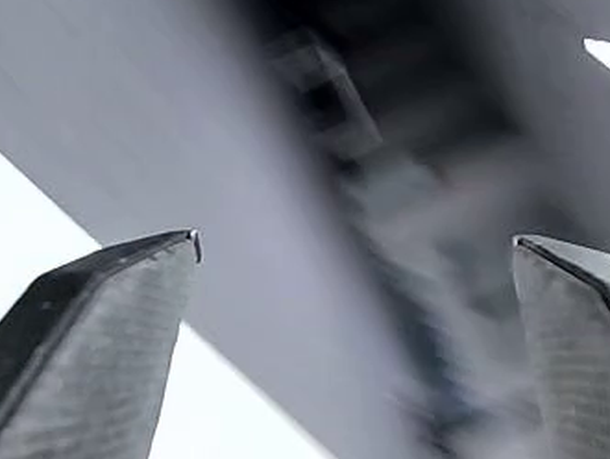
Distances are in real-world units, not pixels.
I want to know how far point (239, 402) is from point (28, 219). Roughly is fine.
236 millimeters

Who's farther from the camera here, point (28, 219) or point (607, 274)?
Point (28, 219)

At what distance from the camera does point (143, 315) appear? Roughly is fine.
84 millimeters

